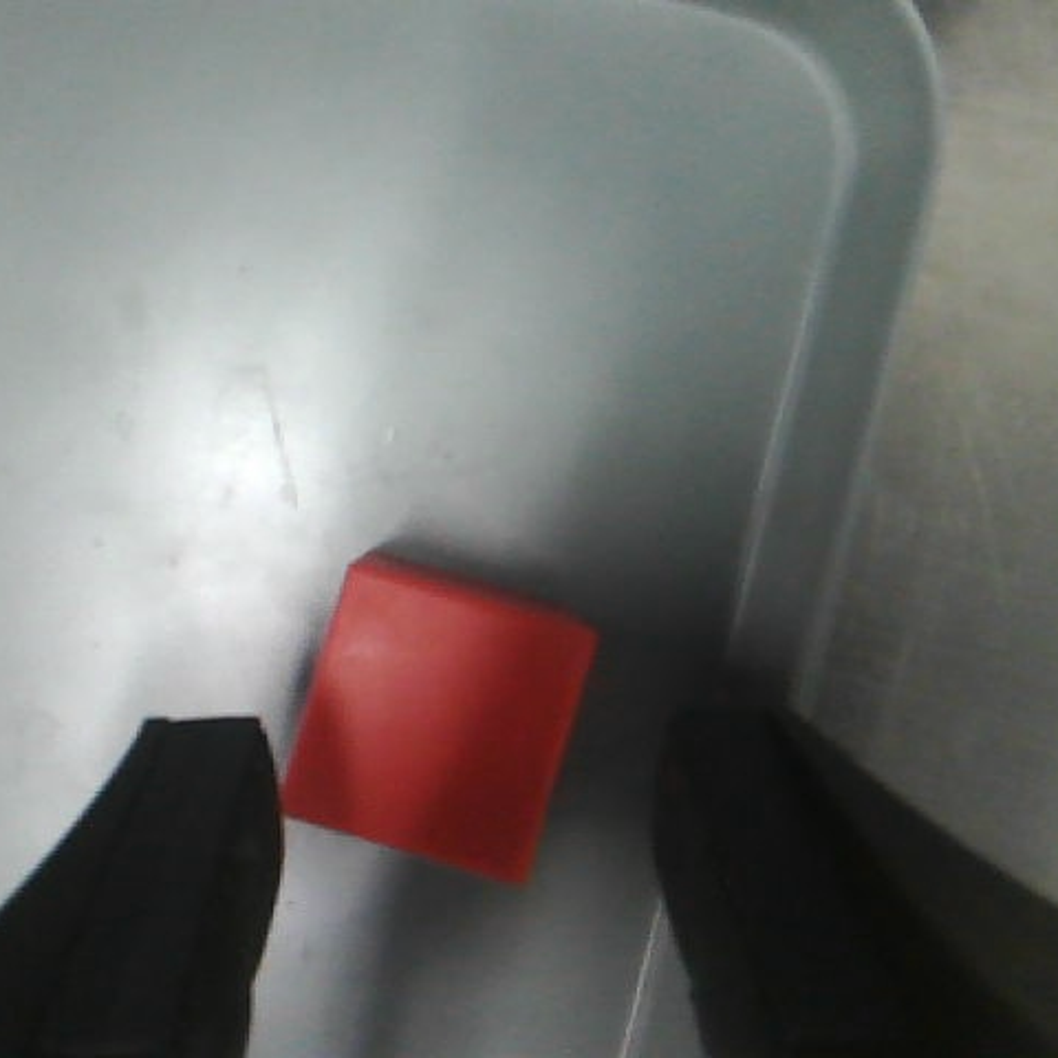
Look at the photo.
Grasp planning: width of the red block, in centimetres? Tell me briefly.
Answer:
Just about 3.5 centimetres.
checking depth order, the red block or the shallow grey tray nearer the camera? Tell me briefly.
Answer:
The red block is nearer the lens.
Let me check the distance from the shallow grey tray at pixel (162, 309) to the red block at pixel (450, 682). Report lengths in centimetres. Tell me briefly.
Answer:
Best guess: 8.3 centimetres.
